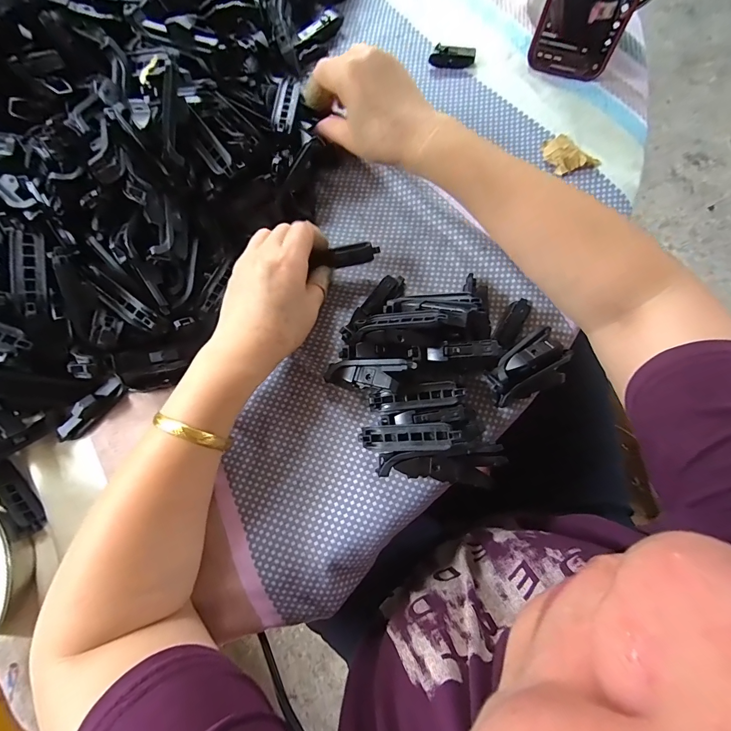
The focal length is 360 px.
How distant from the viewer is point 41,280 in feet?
0.864

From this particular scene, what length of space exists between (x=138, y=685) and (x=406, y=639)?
0.528 feet

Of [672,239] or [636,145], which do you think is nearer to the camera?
[636,145]

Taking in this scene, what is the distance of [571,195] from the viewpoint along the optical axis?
0.240 metres

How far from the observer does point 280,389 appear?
29.9 centimetres

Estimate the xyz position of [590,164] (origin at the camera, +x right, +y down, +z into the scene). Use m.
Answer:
(0.210, -0.187, 0.326)

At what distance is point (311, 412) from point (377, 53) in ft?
0.907

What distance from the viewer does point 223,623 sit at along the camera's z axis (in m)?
0.266

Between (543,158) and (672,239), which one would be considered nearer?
(543,158)

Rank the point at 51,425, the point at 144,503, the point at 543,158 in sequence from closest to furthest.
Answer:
the point at 144,503
the point at 51,425
the point at 543,158

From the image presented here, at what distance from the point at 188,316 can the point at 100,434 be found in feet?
0.400

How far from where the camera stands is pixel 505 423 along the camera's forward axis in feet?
0.938

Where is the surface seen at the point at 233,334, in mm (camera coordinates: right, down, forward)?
(-89, -21, 244)

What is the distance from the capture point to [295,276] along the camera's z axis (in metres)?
0.252

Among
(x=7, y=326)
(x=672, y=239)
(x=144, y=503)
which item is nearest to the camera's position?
(x=144, y=503)

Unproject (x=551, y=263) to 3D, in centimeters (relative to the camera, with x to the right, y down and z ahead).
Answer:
(14.1, -7.7, 26.6)

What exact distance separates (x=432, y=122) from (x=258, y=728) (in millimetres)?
388

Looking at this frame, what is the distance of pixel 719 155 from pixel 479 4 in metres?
1.522

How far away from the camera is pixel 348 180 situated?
340 millimetres

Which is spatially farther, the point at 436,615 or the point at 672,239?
the point at 672,239

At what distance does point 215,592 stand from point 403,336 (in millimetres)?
238

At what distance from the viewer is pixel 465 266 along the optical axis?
0.314m

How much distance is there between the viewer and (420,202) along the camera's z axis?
1.072ft
